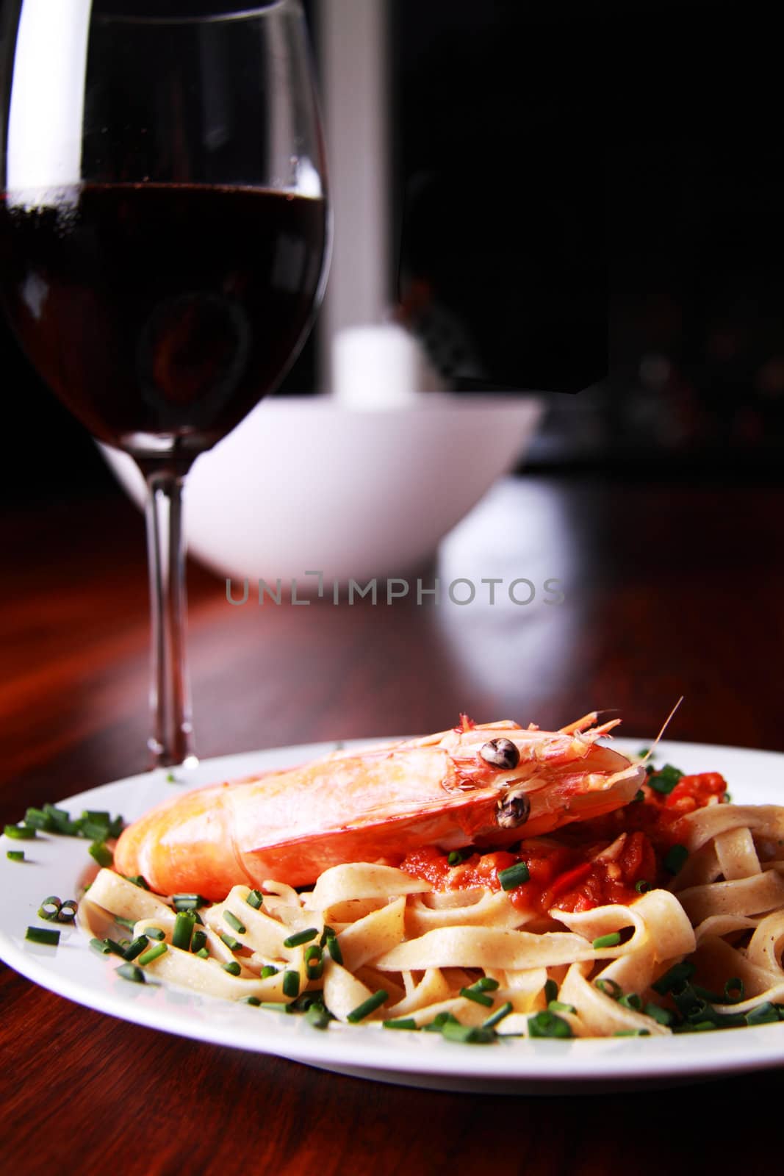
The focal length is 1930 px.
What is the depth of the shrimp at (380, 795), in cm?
44.0
